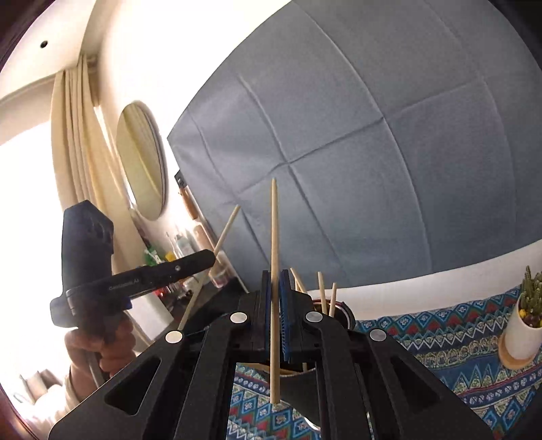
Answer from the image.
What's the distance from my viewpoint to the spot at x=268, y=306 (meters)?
0.088 meters
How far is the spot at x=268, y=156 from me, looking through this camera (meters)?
0.428 meters
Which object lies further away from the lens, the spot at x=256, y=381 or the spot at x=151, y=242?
The spot at x=151, y=242
